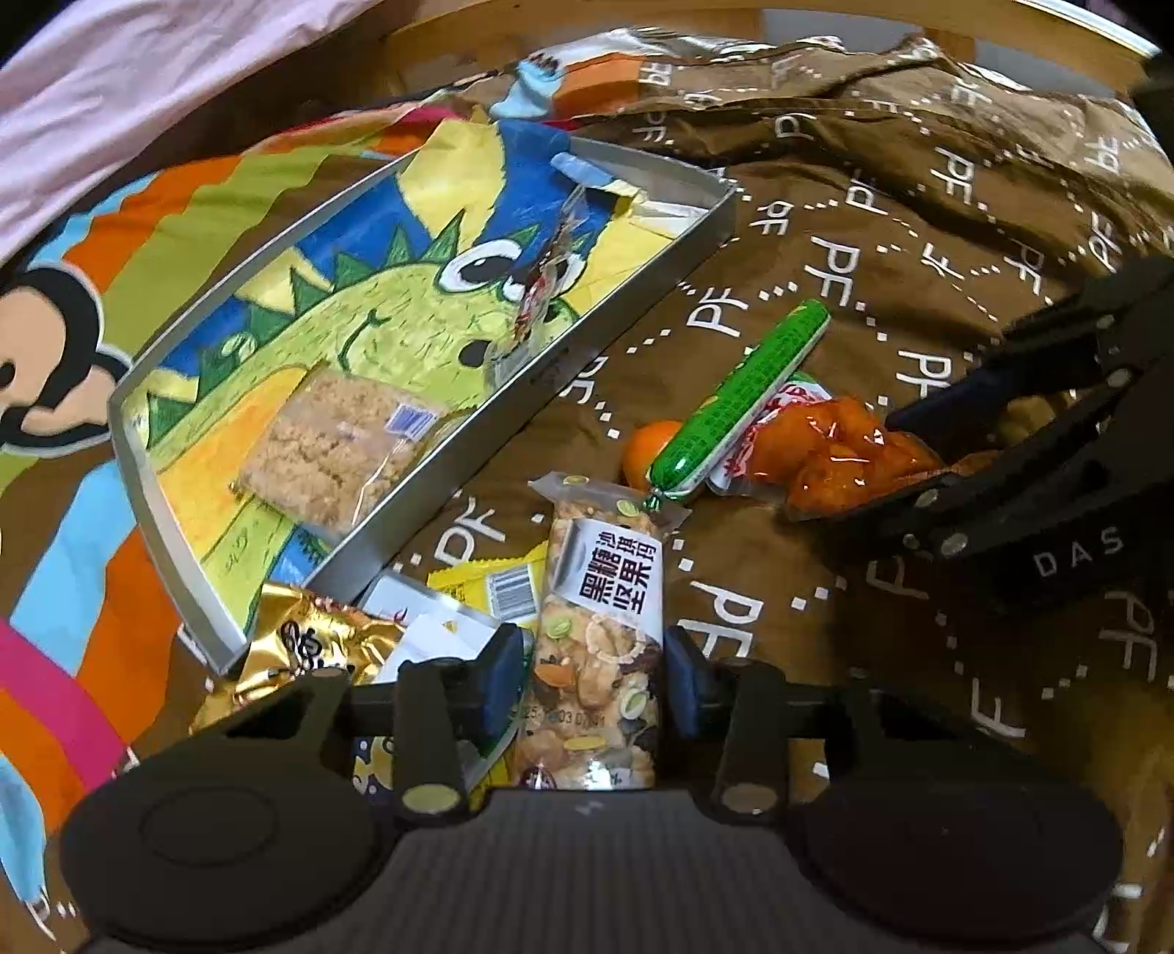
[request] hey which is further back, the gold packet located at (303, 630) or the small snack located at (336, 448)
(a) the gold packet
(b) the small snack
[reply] b
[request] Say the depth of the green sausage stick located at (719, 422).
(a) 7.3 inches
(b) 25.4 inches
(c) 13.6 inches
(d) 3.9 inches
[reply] a
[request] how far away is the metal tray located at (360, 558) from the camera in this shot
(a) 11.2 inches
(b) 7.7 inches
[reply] b
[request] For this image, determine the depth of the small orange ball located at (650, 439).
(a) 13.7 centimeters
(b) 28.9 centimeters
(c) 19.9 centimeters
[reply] c
